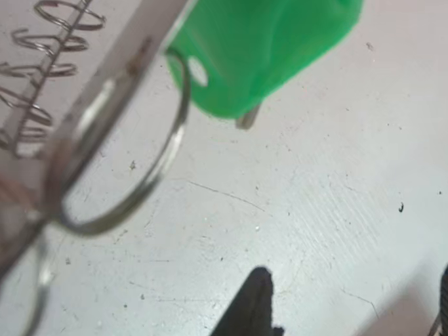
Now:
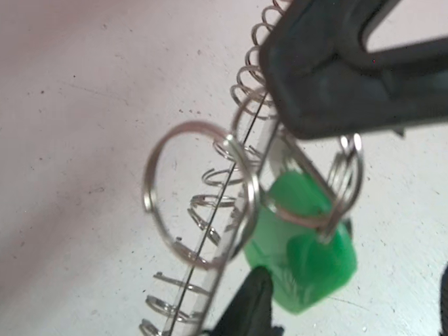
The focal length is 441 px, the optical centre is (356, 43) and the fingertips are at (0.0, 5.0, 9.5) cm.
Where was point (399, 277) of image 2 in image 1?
[298, 183]
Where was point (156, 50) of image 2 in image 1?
out of view
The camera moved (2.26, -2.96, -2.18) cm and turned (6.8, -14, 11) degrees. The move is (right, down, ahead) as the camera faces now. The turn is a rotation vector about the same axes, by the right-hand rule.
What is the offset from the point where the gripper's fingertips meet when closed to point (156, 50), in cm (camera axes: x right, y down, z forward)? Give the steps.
Same point in image 1: out of view, so can't triangulate
Estimated depth ≈ 30.8 cm
Right of the camera = (x - centre x) × depth / focal length = (156 - 356) × 30.8 / 441 = -14.0 cm
Down from the camera = (y - centre y) × depth / focal length = (50 - 43) × 30.8 / 441 = 0.5 cm
Offset = (right, down, depth) - fingertips = (-14.0, 0.5, 30.8) - (0.0, 5.0, 9.5) = (-14.0, -4.5, 21.3) cm
Between the fingers? no
